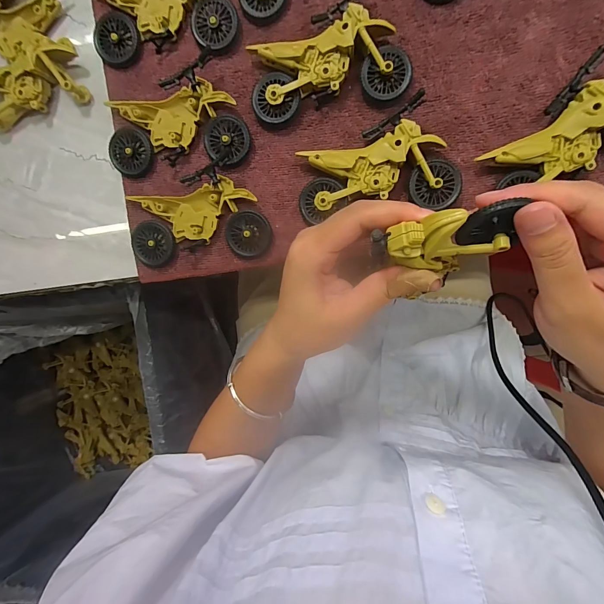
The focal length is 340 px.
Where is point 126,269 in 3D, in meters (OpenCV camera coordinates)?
(-0.156, -0.029, 0.298)

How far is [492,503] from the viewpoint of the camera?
19.1 cm

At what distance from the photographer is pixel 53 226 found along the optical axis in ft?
0.994

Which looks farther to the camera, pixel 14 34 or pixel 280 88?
pixel 14 34

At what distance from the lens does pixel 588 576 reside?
0.157 m

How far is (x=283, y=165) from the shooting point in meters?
0.269

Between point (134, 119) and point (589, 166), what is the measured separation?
13.42 inches

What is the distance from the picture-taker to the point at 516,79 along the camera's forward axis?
0.783 feet

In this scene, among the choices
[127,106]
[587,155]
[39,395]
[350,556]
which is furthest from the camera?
[39,395]

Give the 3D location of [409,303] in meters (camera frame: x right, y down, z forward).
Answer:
(0.135, 0.001, 0.421)

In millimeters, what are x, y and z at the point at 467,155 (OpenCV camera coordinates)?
(125, -111, 250)

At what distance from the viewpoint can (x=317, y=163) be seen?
248mm

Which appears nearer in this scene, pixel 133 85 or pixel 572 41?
pixel 572 41

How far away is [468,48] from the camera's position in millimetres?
241

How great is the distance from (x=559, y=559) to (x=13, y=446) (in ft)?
2.746

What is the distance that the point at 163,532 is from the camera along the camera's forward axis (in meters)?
0.187

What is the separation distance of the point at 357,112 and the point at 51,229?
28.5 centimetres

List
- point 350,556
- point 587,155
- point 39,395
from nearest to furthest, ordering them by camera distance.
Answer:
point 350,556
point 587,155
point 39,395

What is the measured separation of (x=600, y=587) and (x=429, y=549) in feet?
0.238

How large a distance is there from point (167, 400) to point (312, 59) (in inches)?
16.01

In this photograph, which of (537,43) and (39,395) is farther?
(39,395)

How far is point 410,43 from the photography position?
0.805ft
